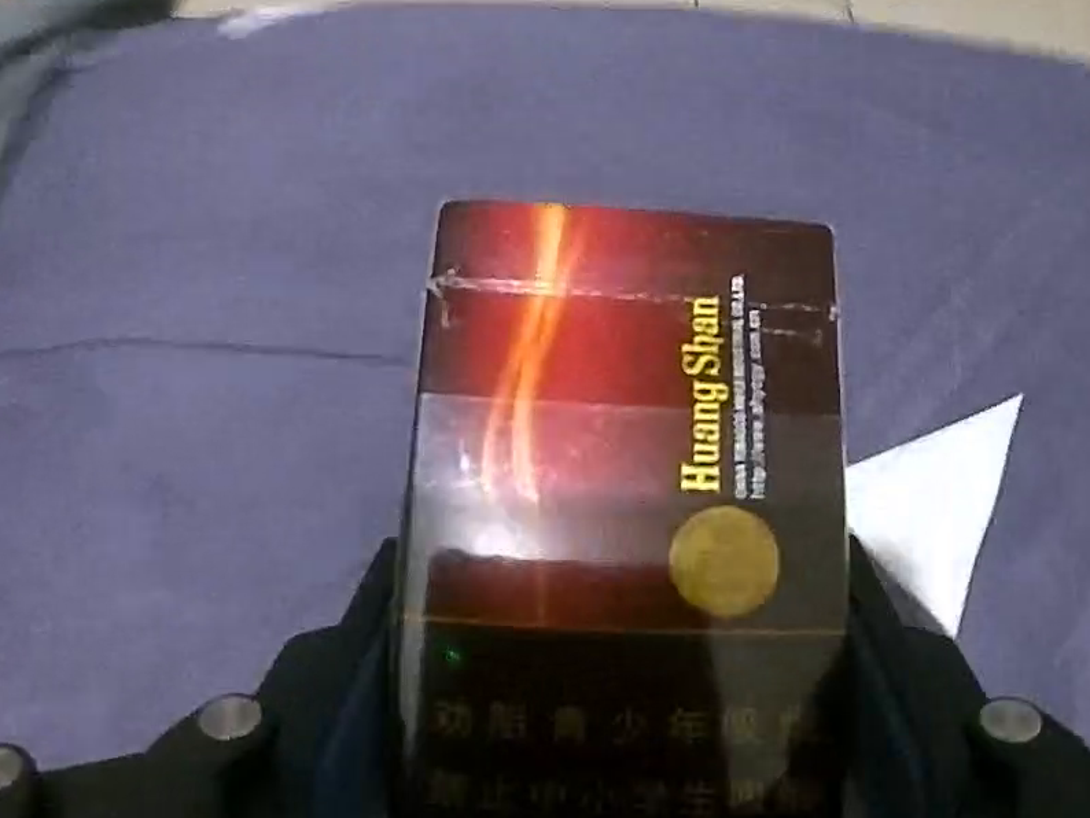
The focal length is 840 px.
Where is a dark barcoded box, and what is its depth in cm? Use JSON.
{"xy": [619, 656], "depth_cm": 8.9}
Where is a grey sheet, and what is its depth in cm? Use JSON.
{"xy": [154, 453], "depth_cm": 12.9}
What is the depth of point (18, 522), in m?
0.12
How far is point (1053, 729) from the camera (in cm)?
6.9
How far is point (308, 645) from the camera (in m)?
0.09
